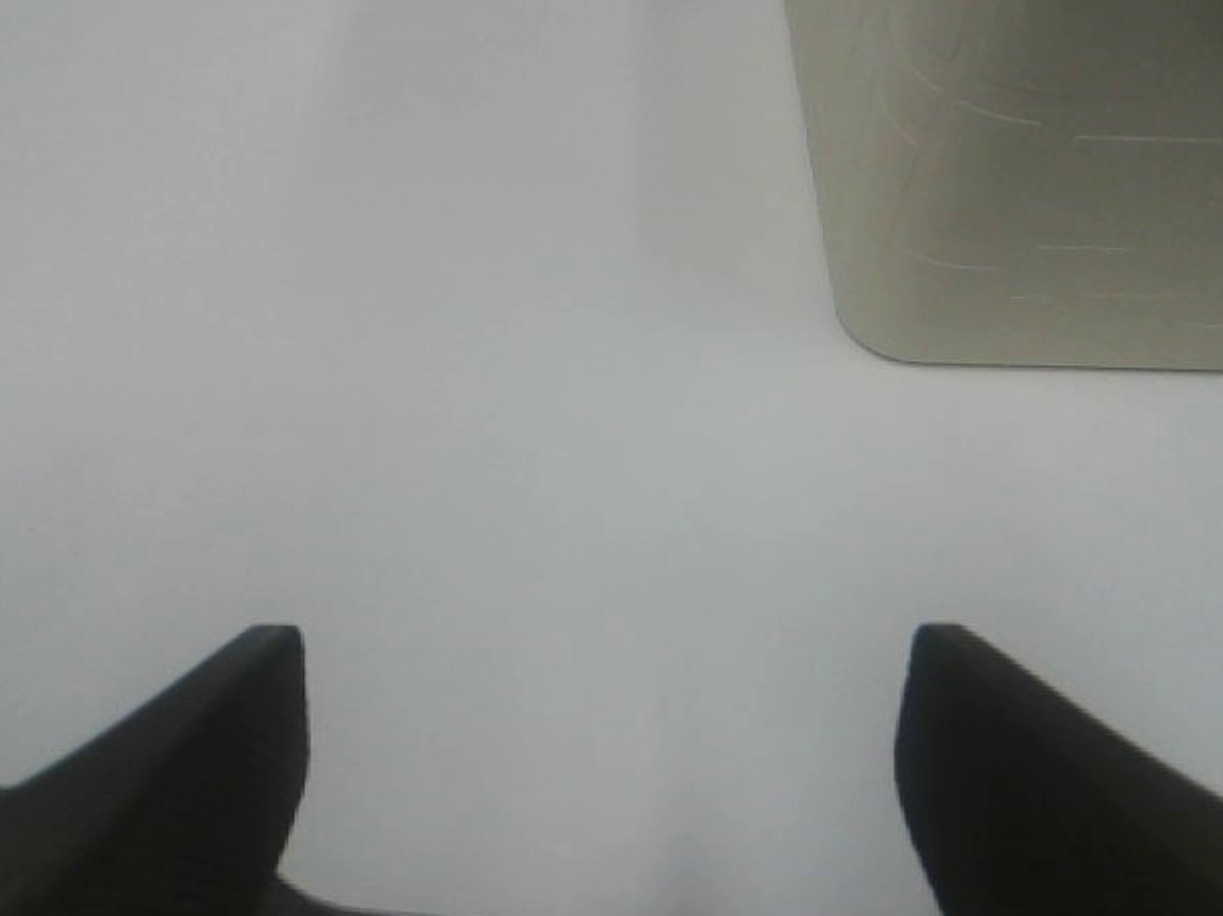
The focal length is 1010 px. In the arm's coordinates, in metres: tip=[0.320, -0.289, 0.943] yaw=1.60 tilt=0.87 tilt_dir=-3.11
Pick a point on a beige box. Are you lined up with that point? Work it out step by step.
Beige box: pixel (1031, 165)
Spot straight below the gripper: (589, 888)
Offset right in the image ≈ 0.143 m
Offset up in the image ≈ 0.208 m
Image right, in the arm's axes = (cos(yaw), sin(yaw)) = (cos(1.60), sin(1.60)) = (-0.029, 1.000)
Image up, in the arm's axes = (-sin(yaw), cos(yaw)) = (-1.000, -0.029)
Move = offset right · image right + offset up · image up = 0.143 · (-0.029, 1.000) + 0.208 · (-1.000, -0.029) = (-0.212, 0.137) m
Goal = tip + move = (0.320, -0.289) + (-0.212, 0.137) = (0.108, -0.152) m
Distance to move = √((-0.212)² + 0.137²) = 0.252 m
Lined up (within 0.02 m)? 0.252 ≥ 0.02, so no
